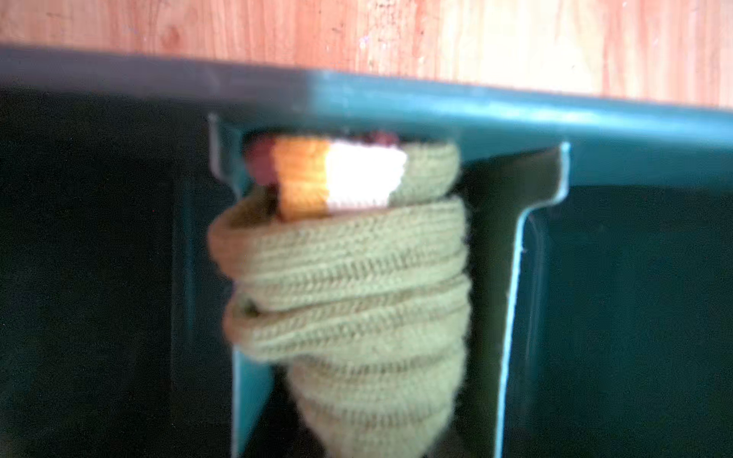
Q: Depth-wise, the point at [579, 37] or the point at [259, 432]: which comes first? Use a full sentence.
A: Of the point at [579, 37] and the point at [259, 432], the camera is closer to the point at [259, 432].
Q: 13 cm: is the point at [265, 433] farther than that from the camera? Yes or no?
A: no
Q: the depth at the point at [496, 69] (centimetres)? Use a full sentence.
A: The point at [496, 69] lies at roughly 12.0 cm from the camera.
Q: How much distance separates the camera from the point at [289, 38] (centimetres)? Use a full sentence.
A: The depth at the point at [289, 38] is 11.5 cm.
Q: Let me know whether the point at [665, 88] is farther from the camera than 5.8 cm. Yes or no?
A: yes
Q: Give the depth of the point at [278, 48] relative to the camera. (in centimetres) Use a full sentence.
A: The estimated depth of the point at [278, 48] from the camera is 11.5 cm.
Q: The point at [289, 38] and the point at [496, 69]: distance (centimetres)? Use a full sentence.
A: The direct distance between the point at [289, 38] and the point at [496, 69] works out to 9.6 cm.
